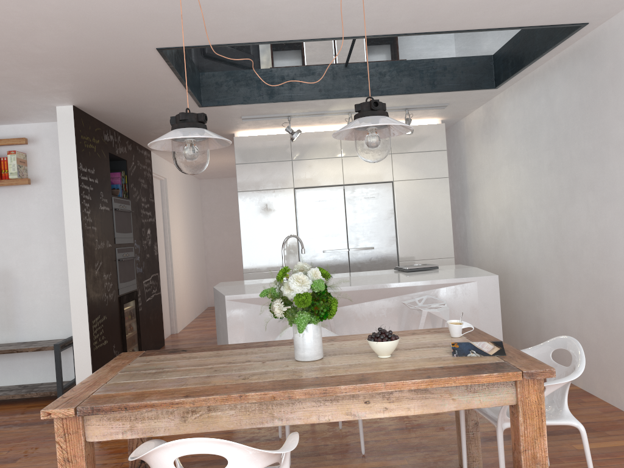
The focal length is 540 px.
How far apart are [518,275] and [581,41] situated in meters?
2.17

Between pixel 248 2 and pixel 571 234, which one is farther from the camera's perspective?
pixel 571 234

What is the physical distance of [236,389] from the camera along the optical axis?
205cm

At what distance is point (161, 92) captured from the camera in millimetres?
4299

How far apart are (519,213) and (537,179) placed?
480 millimetres

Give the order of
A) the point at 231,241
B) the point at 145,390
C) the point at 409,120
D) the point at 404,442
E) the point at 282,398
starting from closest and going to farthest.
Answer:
the point at 282,398
the point at 145,390
the point at 404,442
the point at 409,120
the point at 231,241

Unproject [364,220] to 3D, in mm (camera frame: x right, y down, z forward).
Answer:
(597, -148, 6117)

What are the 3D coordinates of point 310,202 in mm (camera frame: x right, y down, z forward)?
(-17, -361, 6094)

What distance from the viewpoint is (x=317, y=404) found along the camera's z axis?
204 cm

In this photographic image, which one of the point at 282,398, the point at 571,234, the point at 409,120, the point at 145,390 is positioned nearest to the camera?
the point at 282,398

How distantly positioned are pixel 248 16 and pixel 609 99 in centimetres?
231

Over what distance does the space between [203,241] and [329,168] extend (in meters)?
5.16

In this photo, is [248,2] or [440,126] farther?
[440,126]

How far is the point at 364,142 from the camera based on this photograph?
2.42m

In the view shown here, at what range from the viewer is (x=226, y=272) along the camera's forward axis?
10632mm

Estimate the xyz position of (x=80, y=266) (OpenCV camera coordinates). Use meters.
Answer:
(-1.93, 0.27, 4.50)

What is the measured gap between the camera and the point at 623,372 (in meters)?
3.50

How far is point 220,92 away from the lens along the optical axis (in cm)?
483

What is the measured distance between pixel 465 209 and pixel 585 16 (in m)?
3.30

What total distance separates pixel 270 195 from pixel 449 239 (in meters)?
2.08

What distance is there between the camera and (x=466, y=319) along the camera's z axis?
4218 millimetres

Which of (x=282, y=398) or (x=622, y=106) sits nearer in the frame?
(x=282, y=398)

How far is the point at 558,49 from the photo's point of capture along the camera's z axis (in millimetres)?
3928
